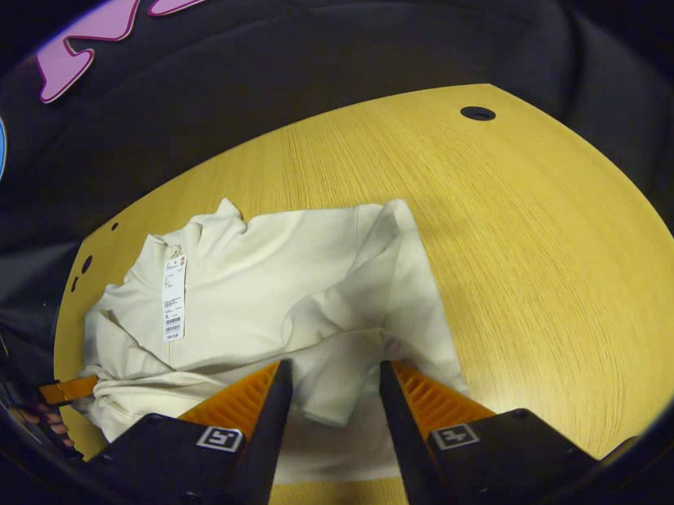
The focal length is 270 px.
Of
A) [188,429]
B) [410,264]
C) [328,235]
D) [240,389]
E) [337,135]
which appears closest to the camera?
[188,429]

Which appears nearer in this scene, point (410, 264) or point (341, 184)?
point (410, 264)

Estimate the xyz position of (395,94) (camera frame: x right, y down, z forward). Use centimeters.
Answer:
(11.8, -35.0, 42.2)

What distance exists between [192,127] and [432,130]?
1.319ft

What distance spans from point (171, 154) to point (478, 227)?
1.703 ft

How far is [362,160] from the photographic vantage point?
31.8 cm

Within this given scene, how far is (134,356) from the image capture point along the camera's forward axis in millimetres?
224

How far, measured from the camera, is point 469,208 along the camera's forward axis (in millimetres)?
236

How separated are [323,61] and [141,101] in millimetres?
320

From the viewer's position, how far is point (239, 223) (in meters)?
0.279

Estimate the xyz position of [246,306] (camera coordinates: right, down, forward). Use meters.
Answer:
(-0.083, 0.056, 0.226)

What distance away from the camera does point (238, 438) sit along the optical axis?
2.41 inches

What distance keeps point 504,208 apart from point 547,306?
4.68 inches

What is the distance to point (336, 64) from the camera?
0.338 m

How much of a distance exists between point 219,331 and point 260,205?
180 millimetres

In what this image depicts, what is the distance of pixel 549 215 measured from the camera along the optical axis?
204 millimetres

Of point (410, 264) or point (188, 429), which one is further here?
point (410, 264)

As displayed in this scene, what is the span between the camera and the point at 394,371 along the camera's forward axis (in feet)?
0.411

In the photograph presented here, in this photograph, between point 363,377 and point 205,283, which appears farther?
point 205,283

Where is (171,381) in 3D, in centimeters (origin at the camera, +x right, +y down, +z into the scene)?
(-15.7, 14.1, 18.7)

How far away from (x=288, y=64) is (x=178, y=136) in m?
0.245

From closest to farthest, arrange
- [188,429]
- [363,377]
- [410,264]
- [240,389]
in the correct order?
1. [188,429]
2. [240,389]
3. [363,377]
4. [410,264]

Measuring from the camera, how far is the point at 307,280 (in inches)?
8.86
